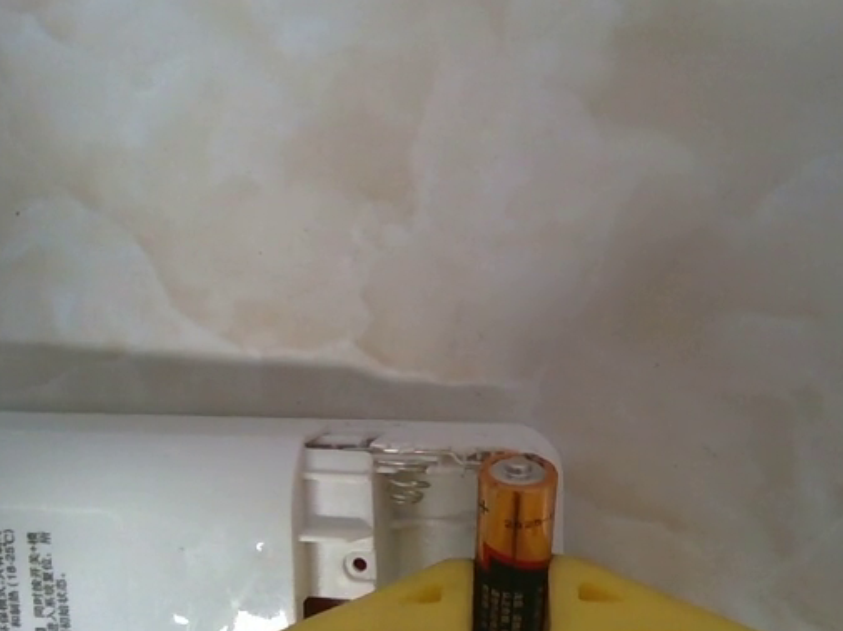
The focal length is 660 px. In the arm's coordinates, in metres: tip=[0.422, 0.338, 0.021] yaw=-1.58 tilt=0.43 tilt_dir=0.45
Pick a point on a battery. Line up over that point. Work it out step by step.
Battery: pixel (517, 515)
Spot straight below the gripper: (509, 594)
Error right in the picture ≈ 0.003 m
Error up in the picture ≈ 0.014 m
Picture right, in the arm's axes = (cos(yaw), sin(yaw)) = (cos(-1.58), sin(-1.58)) = (-0.009, -1.000)
Picture up, in the arm's axes = (-sin(yaw), cos(yaw)) = (1.000, -0.009)
Move = error right · picture right + error up · picture up = 0.003 · (-0.009, -1.000) + 0.014 · (1.000, -0.009) = (0.014, -0.003) m
New position = tip + move = (0.422, 0.338) + (0.014, -0.003) = (0.436, 0.335) m
Length of the move = √(0.014² + (-0.003)²) = 0.014 m
Lined up before moving (within 0.02 m)? 0.014 < 0.02, so yes
